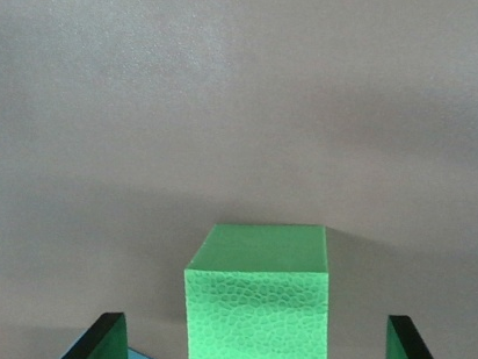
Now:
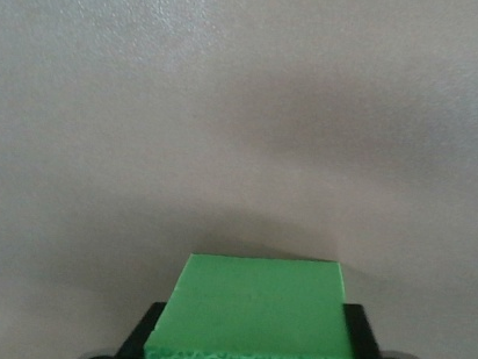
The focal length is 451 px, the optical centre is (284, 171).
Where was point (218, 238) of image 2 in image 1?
[248, 216]
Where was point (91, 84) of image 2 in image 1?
[147, 113]
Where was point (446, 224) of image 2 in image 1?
[415, 187]
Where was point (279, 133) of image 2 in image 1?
[283, 132]
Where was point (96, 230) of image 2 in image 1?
[160, 219]
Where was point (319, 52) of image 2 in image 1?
[305, 72]
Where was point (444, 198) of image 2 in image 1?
[411, 167]
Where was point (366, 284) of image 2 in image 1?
[361, 239]
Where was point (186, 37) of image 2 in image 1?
[210, 73]
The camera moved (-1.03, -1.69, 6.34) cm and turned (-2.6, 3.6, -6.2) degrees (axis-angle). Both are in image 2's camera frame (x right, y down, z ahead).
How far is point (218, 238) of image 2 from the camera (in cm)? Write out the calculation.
In image 1: (248, 216)
Lens distortion: small
Corrected for the turn = (248, 216) rotated by (2.6, -3.6, 6.2) degrees = (216, 190)
Shift in y = 190 - 238 = -48 px
Pixels from centre = 190 - 171 = 19 px
Depth = (focal length * move down - pixels from centre * move ahead) / shift = (451 * (-1.69) - 19 * 6.34) / (-48) = (-762.19 - 120.46) / (-48) = -882.65 / (-48) = 18.4 cm
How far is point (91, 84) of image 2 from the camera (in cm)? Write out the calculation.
In image 1: (147, 113)
Lens distortion: small
Corrected for the turn = (147, 113) rotated by (2.6, -3.6, 6.2) degrees = (123, 74)
Shift in x = 123 - 91 = 32 px
Pixels from centre = 123 - 284 = -161 px
Depth = (focal length * move right - pixels from centre * move ahead) / shift = (451 * (-1.03) - (-161) * 6.34) / 32 = (-464.53 - (-1020.74)) / 32 = 556.21 / 32 = 17.4 cm
